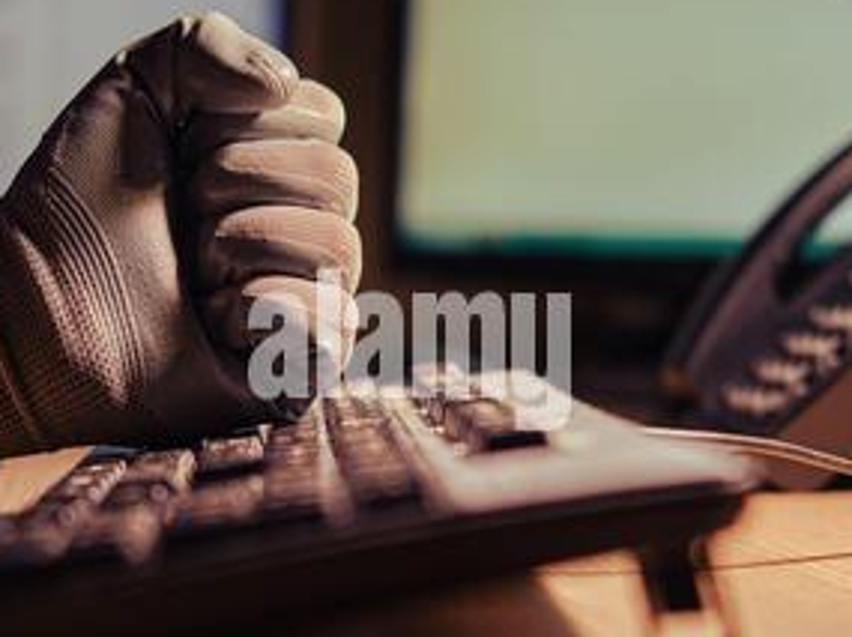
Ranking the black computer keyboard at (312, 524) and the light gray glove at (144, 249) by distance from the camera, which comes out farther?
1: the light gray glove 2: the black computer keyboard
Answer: 1
